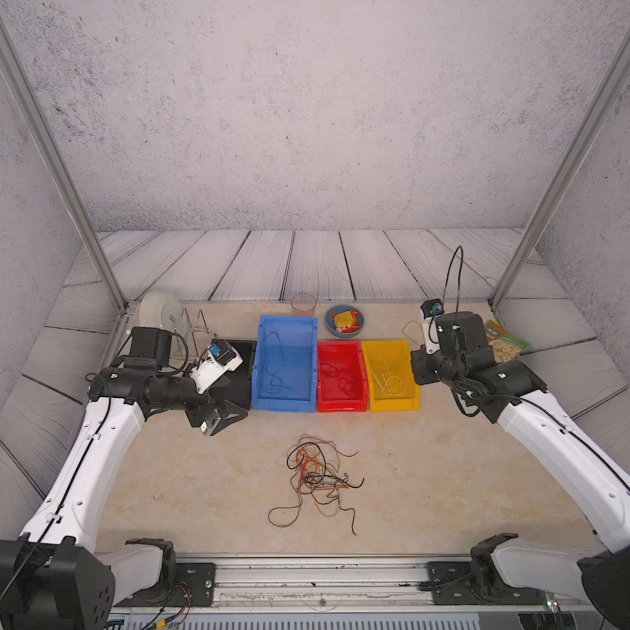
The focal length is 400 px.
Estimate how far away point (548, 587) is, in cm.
54.5
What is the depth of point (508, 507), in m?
0.841
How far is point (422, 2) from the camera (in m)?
0.720
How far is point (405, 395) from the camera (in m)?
1.007
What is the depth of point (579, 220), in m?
0.924
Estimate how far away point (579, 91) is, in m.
0.828
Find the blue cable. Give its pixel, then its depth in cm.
(282, 349), 110.9 cm
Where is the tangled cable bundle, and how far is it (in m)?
(313, 462), 0.882 m
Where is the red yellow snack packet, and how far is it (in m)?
(348, 322), 1.136 m
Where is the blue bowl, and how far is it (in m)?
(338, 308), 1.168 m
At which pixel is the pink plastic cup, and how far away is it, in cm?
(305, 305), 115.3 cm
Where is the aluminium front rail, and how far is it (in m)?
(378, 585), 0.756 m
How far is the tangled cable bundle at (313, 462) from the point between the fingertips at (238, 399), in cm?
25.6
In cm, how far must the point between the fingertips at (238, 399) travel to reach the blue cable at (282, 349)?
37.3
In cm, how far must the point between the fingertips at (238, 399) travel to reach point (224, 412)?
9.8
